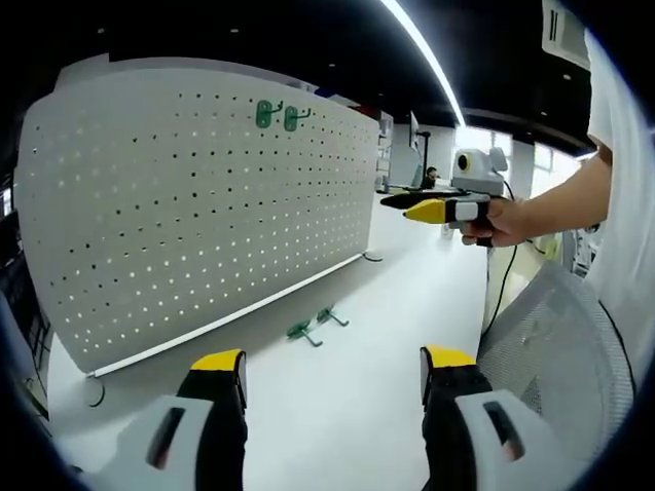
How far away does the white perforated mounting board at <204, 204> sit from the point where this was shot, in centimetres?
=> Roughly 24.4 centimetres
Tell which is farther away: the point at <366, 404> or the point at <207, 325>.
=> The point at <207, 325>
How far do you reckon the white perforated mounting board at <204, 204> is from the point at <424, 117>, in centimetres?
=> Roughly 593.1 centimetres
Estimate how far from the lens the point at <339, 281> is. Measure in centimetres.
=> Roughly 46.5 centimetres
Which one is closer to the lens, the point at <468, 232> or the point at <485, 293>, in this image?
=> The point at <468, 232>
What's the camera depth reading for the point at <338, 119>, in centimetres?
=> Roughly 38.4 centimetres
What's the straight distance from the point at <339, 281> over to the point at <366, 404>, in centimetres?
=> Roughly 28.7 centimetres
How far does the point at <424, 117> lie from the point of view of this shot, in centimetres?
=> Roughly 446.8 centimetres
